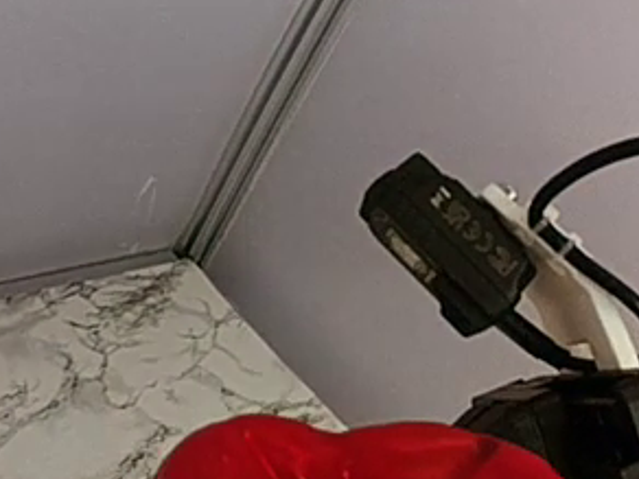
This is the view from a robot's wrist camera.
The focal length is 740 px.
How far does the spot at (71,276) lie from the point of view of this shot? 0.696 m.
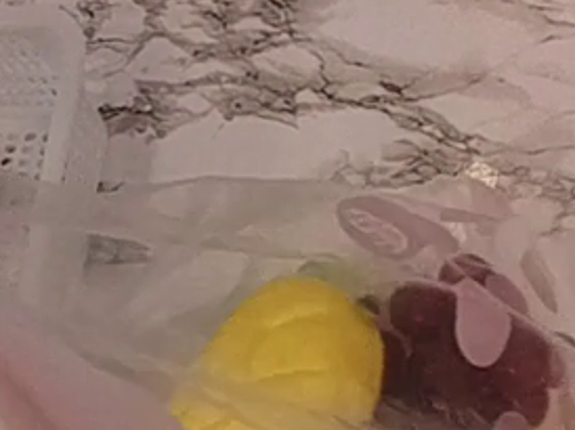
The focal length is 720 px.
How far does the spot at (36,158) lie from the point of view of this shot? 0.473 m.
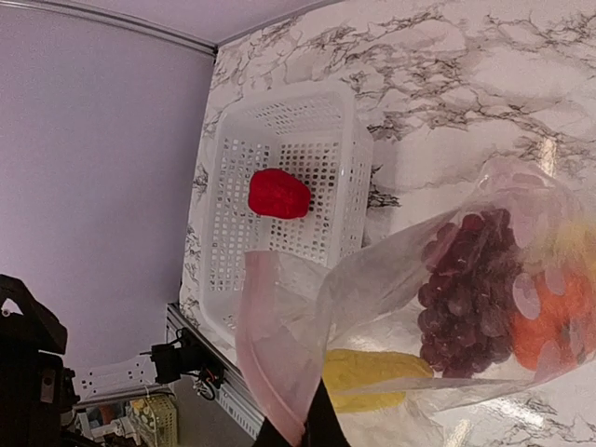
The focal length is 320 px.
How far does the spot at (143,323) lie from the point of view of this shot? 0.815 m.
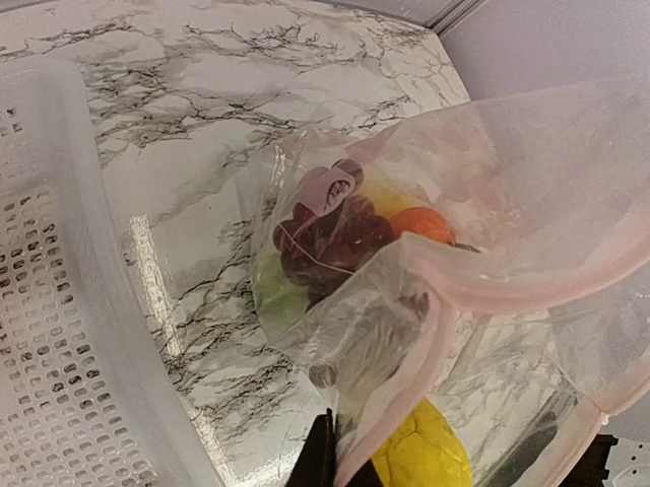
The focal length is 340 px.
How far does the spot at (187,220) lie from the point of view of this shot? 0.263 m.
